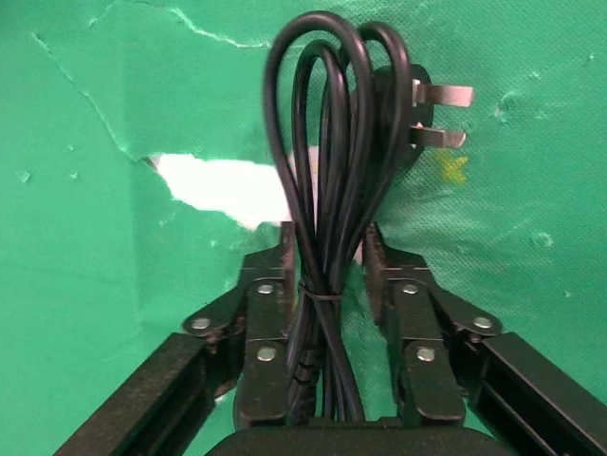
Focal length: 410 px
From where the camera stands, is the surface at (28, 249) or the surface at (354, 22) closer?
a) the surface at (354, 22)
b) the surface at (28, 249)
a
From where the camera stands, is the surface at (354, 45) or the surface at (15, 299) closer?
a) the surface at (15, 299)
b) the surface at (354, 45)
b
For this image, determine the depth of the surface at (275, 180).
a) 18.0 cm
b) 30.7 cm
a
